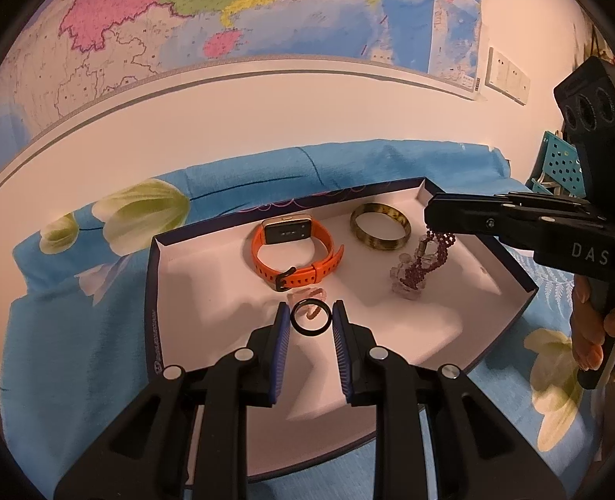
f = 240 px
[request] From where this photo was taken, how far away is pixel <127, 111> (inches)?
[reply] 6.3 in
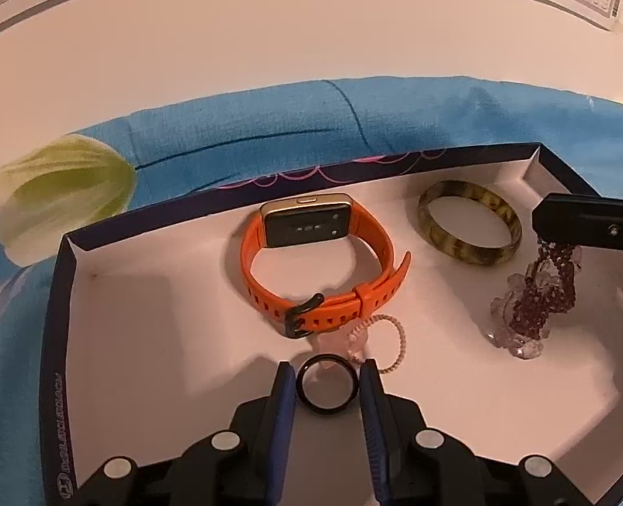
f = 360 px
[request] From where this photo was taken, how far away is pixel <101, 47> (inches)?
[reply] 6.4 in
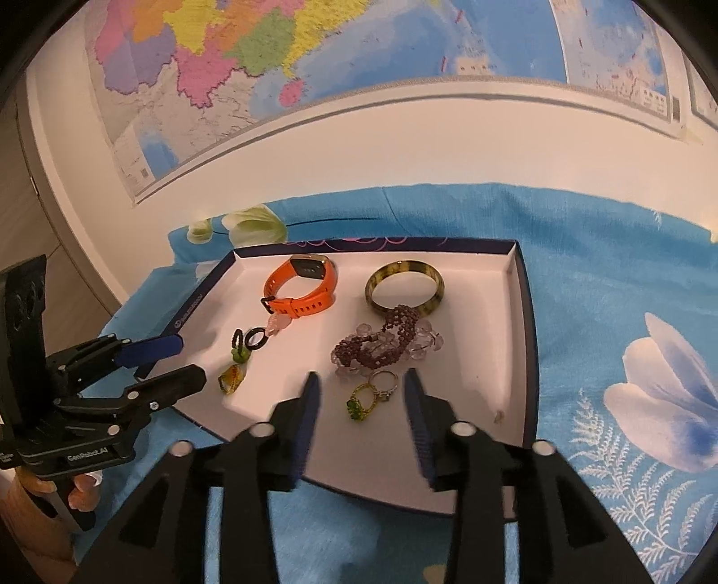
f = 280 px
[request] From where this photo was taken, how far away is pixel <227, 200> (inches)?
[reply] 14.4 in
